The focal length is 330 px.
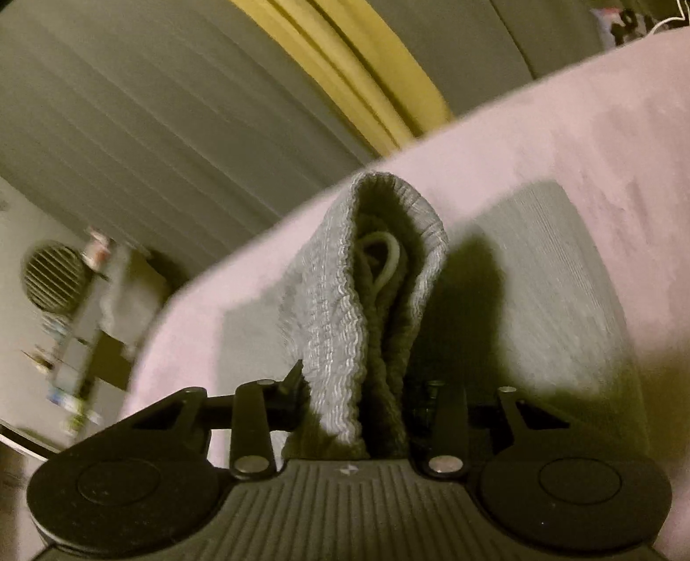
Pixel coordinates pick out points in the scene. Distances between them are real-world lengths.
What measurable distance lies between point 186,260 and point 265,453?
79.24 inches

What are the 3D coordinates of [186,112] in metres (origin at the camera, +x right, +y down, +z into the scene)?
(-0.645, -0.690, 1.104)

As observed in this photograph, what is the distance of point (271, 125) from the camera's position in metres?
1.14

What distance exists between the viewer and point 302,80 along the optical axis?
986mm

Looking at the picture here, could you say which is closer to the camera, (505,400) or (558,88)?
(505,400)

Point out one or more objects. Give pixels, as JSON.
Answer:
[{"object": "pink blanket", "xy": [587, 138]}, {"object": "pale drawstring", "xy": [389, 261]}]

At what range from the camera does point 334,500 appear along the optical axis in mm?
47

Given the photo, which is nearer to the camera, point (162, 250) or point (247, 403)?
point (247, 403)

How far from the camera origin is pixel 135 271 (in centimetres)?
153.9

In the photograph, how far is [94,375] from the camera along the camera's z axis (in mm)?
1395

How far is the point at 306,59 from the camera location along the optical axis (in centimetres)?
91.4

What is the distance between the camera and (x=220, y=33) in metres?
0.85

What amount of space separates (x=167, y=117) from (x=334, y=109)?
714 millimetres

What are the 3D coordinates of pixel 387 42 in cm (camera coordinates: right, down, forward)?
(13.2, -77.0, 85.1)

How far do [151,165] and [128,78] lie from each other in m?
0.46

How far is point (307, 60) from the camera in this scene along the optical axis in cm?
91.6

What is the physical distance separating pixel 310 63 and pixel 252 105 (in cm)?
28.4
